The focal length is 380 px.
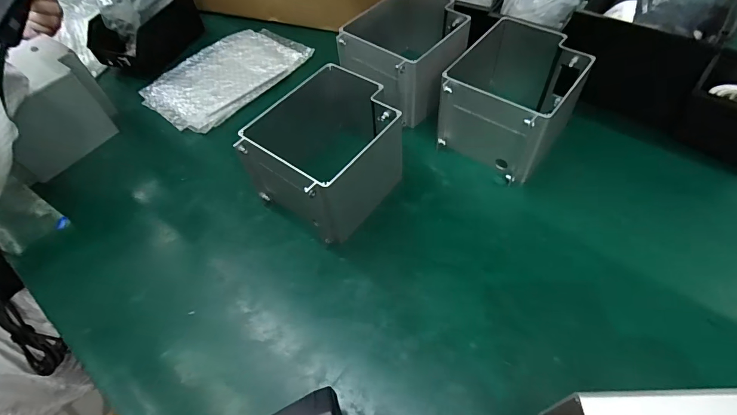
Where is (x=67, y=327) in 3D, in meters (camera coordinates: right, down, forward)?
(-0.308, 0.123, 0.393)

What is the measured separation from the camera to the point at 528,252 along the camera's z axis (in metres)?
0.411

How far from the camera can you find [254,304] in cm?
40.7

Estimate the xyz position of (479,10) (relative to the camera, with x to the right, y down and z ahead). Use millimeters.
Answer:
(160, -283, 551)

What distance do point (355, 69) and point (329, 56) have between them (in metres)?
0.114

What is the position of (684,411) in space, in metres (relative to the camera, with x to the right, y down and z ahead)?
(0.173, 0.111, 0.209)

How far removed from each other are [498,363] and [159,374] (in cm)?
31.4

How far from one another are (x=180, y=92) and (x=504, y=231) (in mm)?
523

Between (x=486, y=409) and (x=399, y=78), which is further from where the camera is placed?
(x=399, y=78)

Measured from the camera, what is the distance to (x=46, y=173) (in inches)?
20.69

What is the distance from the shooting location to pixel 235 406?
347 millimetres

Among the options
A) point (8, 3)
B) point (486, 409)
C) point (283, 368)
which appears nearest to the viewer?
point (486, 409)

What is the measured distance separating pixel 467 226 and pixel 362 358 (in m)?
0.185

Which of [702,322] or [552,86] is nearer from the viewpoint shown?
[702,322]

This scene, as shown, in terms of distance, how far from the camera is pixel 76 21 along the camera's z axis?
0.747 metres

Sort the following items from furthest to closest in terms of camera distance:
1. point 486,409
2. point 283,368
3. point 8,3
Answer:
point 8,3
point 283,368
point 486,409

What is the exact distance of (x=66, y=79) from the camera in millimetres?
548

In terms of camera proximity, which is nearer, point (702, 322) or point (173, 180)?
point (702, 322)

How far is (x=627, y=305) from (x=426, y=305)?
7.51 inches

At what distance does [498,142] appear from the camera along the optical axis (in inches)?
17.57

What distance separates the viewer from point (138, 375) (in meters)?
0.357

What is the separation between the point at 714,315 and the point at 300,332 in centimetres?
39.5

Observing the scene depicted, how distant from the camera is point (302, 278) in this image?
420 mm
